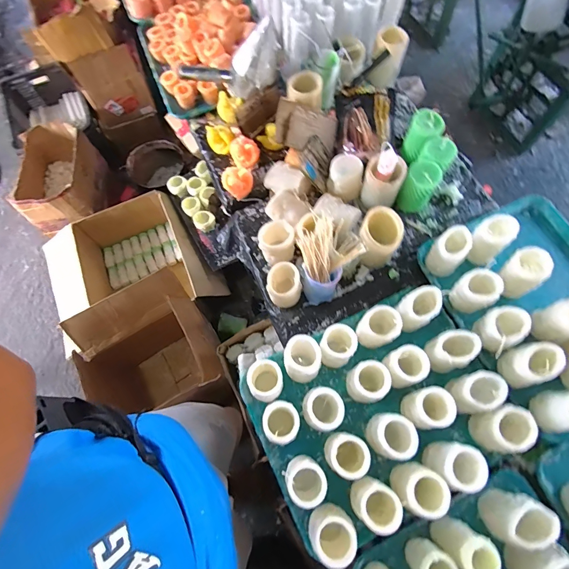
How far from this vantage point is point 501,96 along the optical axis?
1.682 metres

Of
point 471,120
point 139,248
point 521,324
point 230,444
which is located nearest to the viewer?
point 521,324

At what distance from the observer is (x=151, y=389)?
1.354 metres

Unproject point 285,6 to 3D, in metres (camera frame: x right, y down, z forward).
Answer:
(0.003, -0.684, 0.844)

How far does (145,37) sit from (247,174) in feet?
1.984

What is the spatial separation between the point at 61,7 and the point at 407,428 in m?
1.886

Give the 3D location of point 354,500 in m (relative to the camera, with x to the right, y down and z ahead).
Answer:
(0.108, 0.334, 0.531)

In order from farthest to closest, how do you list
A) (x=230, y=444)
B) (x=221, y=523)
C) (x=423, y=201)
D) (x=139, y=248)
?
(x=139, y=248) > (x=423, y=201) > (x=230, y=444) > (x=221, y=523)

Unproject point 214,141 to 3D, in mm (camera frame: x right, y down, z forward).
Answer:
(-171, -352, 844)

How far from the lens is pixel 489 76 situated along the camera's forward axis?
5.497ft

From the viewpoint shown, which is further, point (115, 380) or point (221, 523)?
point (115, 380)

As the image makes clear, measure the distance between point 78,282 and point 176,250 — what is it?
430mm

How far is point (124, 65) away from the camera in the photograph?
139.3 centimetres

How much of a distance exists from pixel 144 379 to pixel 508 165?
1.952 meters

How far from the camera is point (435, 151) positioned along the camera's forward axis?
0.762 metres

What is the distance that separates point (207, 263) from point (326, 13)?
2.771 feet

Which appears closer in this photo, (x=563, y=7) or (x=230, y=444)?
(x=230, y=444)

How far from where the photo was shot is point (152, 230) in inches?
59.66

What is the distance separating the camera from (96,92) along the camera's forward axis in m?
1.427

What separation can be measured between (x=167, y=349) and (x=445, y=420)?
110.5 centimetres

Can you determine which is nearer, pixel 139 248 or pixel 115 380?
pixel 115 380

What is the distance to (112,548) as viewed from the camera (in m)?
0.269

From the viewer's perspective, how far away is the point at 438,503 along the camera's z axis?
19.64 inches
